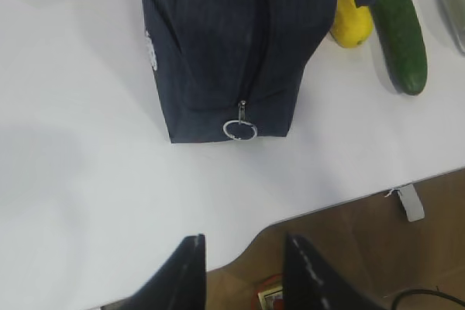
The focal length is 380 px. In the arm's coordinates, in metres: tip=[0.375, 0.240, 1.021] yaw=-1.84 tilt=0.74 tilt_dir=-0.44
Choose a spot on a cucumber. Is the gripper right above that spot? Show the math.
Cucumber: pixel (392, 8)
Where the gripper would land: (199, 295)
Offset right in the picture ≈ 0.209 m
Offset up in the picture ≈ 0.322 m
Picture right, in the arm's axes = (cos(yaw), sin(yaw)) = (cos(-1.84), sin(-1.84)) = (-0.266, -0.964)
Picture up, in the arm's axes = (-sin(yaw), cos(yaw)) = (0.964, -0.266)
Move = offset right × picture right + offset up × picture up = 0.209 × (-0.266, -0.964) + 0.322 × (0.964, -0.266) = (0.255, -0.287) m
New position = tip + move = (0.375, 0.240) + (0.255, -0.287) = (0.630, -0.047) m
Length of the move = √(0.255² + (-0.287)²) = 0.384 m
Lined up (within 0.02 m)? 0.384 ≥ 0.02, so no
